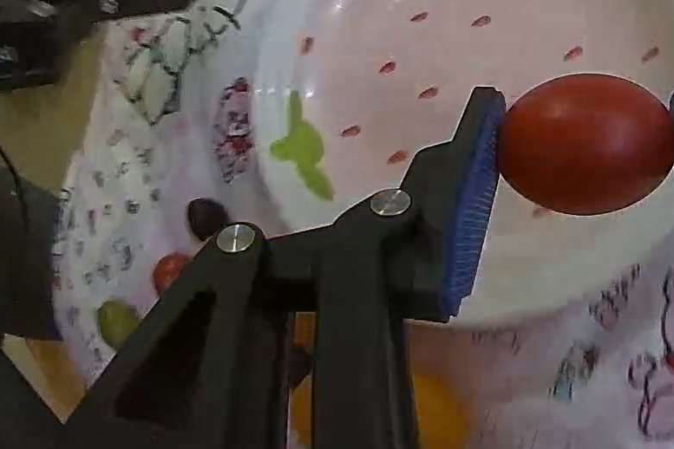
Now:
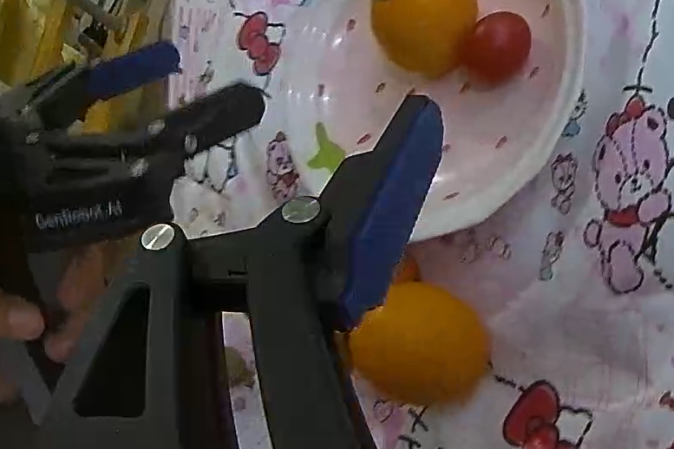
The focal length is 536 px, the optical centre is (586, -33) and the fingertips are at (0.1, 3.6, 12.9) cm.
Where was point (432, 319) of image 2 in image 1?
[419, 388]
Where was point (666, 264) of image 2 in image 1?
out of view
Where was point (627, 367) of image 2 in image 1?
out of view
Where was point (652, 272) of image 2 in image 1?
out of view
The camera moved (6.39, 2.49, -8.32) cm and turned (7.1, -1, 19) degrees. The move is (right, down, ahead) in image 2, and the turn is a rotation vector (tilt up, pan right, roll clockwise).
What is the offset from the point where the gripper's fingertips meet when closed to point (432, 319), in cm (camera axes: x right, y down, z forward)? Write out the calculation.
In image 1: (419, 388)
Lens distortion: too large to triangulate
Depth by eye ≈ 18.5 cm
Right of the camera ≈ -6.5 cm
Down from the camera ≈ 15.0 cm
From the fingertips = (right, down, depth) - fingertips = (-6.5, 15.0, 18.5) - (0.1, 3.6, 12.9) = (-6.6, 11.4, 5.6) cm
If I closed now, would that point be between the fingertips? no
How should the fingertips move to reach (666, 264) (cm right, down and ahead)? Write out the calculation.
In image 1: out of view, so can't triangulate
Depth by eye ≈ 19.3 cm
Right of the camera ≈ 3.3 cm
Down from the camera ≈ 12.2 cm
From the fingertips = (right, down, depth) - fingertips = (3.3, 12.2, 19.3) - (0.1, 3.6, 12.9) = (3.2, 8.6, 6.4) cm
If I closed now, would that point be between the fingertips? no
